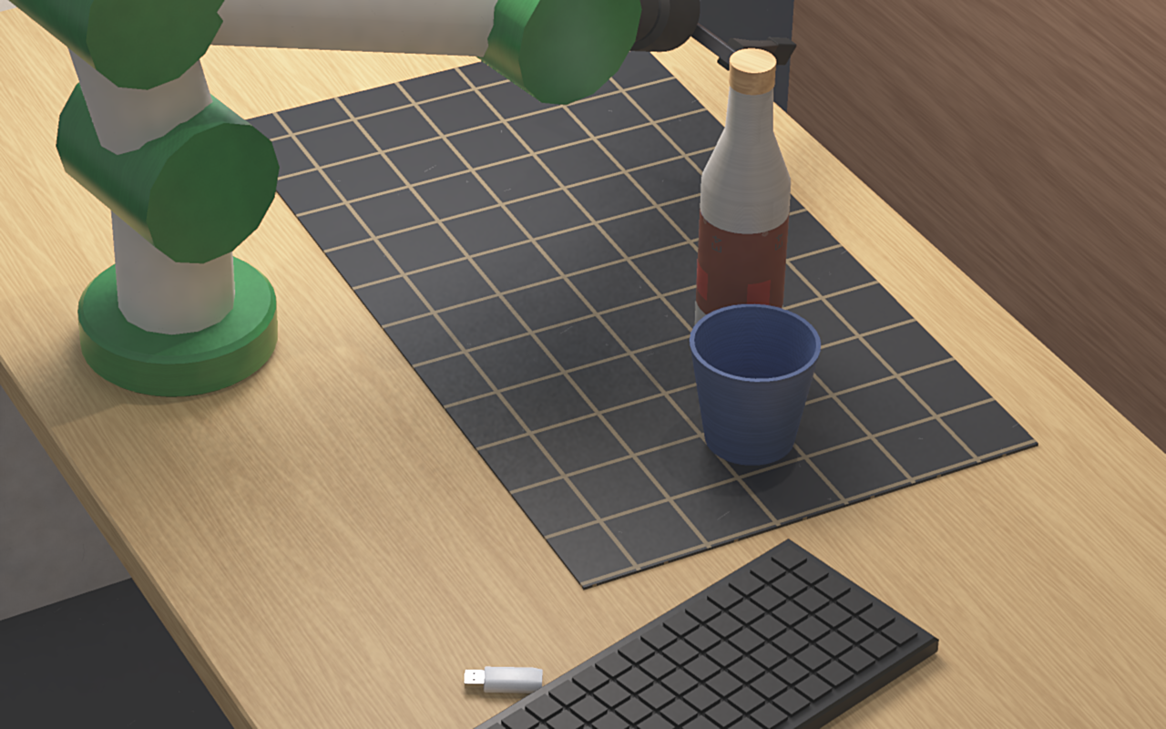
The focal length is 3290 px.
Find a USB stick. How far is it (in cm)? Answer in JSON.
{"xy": [505, 680], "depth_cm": 199.5}
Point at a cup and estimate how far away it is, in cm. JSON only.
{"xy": [752, 380], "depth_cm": 212.3}
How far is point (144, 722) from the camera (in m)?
2.88
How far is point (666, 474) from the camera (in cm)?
217.0
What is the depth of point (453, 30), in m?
2.16
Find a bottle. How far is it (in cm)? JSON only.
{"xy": [744, 197], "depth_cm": 217.8}
